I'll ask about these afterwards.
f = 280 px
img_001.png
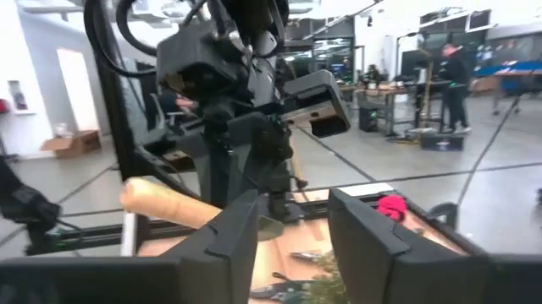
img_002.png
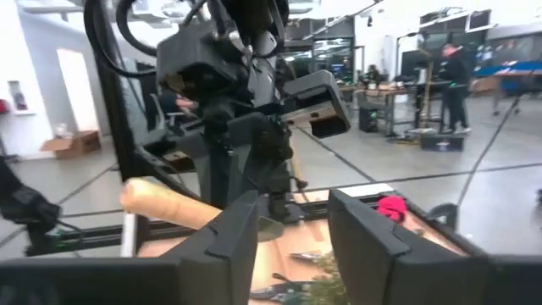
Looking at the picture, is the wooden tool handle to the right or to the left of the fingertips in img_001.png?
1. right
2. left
2.

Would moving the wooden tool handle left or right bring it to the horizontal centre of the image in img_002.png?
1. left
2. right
2.

